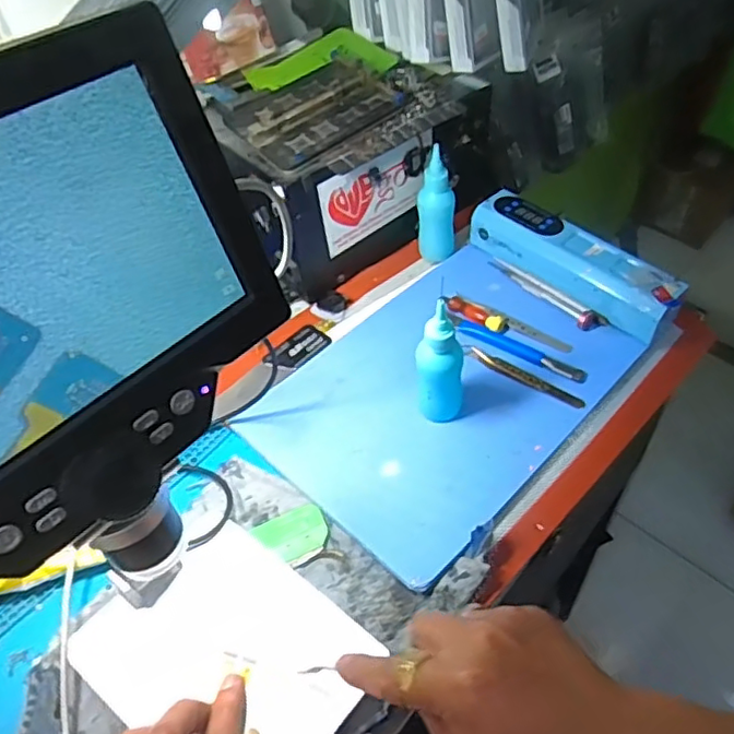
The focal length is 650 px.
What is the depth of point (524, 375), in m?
0.55
